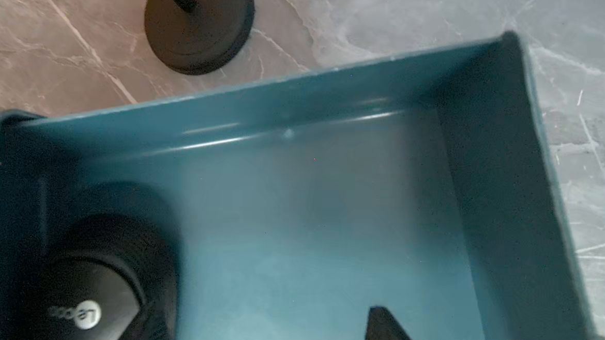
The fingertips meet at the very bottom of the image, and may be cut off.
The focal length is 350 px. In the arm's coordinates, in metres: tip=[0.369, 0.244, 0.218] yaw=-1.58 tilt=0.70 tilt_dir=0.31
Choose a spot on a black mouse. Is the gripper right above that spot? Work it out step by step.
Black mouse: pixel (93, 287)
Going straight down, the gripper lands at: (316, 278)
Gap right in the image ≈ -0.079 m
Gap up in the image ≈ 0.001 m
Image right, in the arm's axes = (cos(yaw), sin(yaw)) = (cos(-1.58), sin(-1.58)) = (-0.009, -1.000)
Image up, in the arm's axes = (-sin(yaw), cos(yaw)) = (1.000, -0.009)
Move = gap right × image right + gap up × image up = -0.079 × (-0.009, -1.000) + 0.001 × (1.000, -0.009) = (0.002, 0.079) m
Target = tip + move = (0.369, 0.244) + (0.002, 0.079) = (0.371, 0.323) m
Length of the move = √(0.002² + 0.079²) = 0.079 m
Lined up (within 0.02 m)? 0.079 ≥ 0.02, so no
